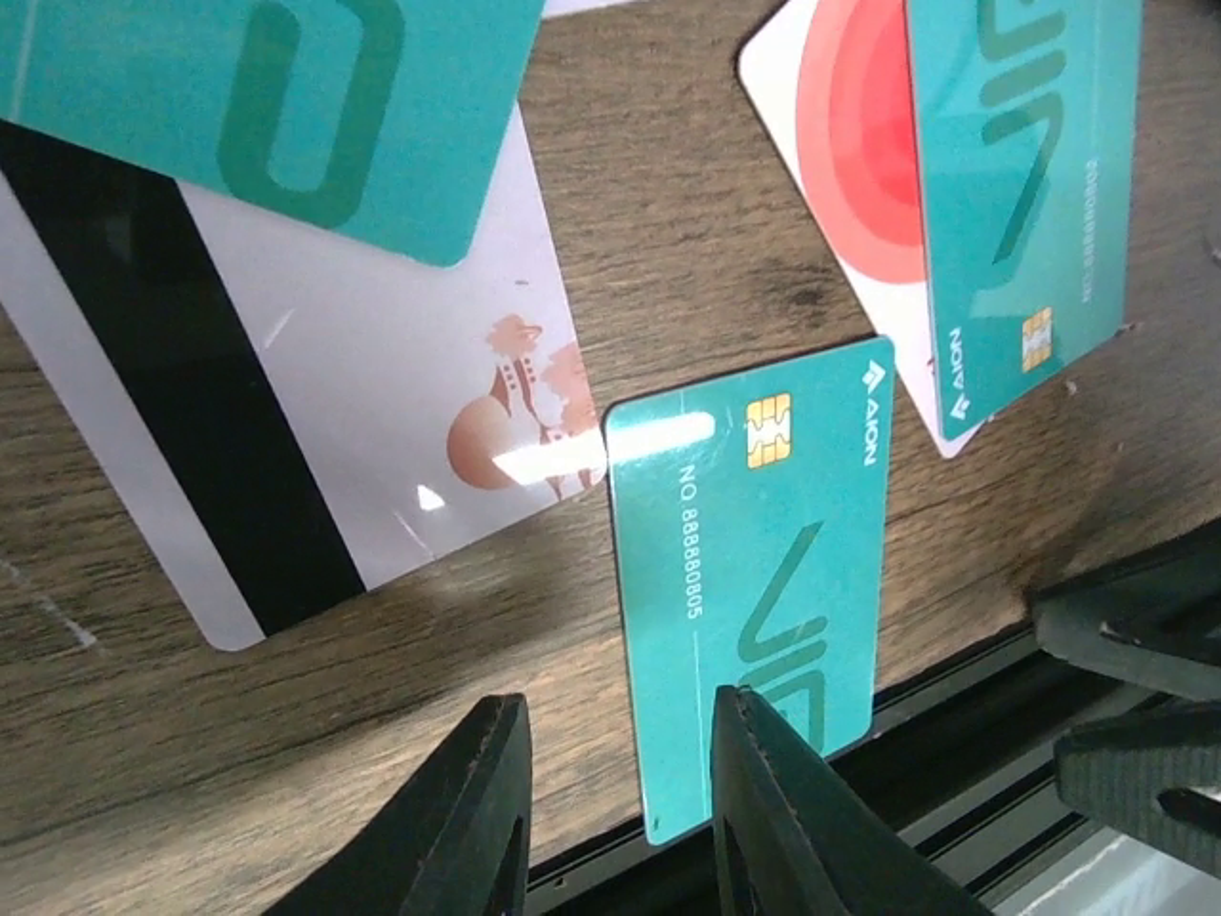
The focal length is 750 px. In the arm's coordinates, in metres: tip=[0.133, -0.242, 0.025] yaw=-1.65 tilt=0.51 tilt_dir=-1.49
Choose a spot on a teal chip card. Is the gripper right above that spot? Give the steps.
Teal chip card: at (350, 115)
Where the gripper would land: (556, 655)
Error right in the image ≈ -0.021 m
Error up in the image ≈ 0.073 m
Image right, in the arm's axes = (cos(yaw), sin(yaw)) = (cos(-1.65), sin(-1.65)) = (-0.079, -0.997)
Image up, in the arm's axes = (-sin(yaw), cos(yaw)) = (0.997, -0.079)
Move = error right × image right + error up × image up = -0.021 × (-0.079, -0.997) + 0.073 × (0.997, -0.079) = (0.074, 0.015) m
New position = tip + move = (0.133, -0.242) + (0.074, 0.015) = (0.207, -0.227) m
Length of the move = √(0.074² + 0.015²) = 0.076 m
Lined up (within 0.02 m)? 0.076 ≥ 0.02, so no
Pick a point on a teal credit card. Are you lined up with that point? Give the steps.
Teal credit card: at (748, 476)
Where the gripper would land: (556, 655)
Error right in the image ≈ 0.034 m
Error up in the image ≈ 0.022 m
Image right, in the arm's axes = (cos(yaw), sin(yaw)) = (cos(-1.65), sin(-1.65)) = (-0.079, -0.997)
Image up, in the arm's axes = (-sin(yaw), cos(yaw)) = (0.997, -0.079)
Move = error right × image right + error up × image up = 0.034 × (-0.079, -0.997) + 0.022 × (0.997, -0.079) = (0.019, -0.036) m
New position = tip + move = (0.133, -0.242) + (0.019, -0.036) = (0.152, -0.278) m
Length of the move = √(0.019² + (-0.036)²) = 0.041 m
Lined up (within 0.02 m)? 0.041 ≥ 0.02, so no
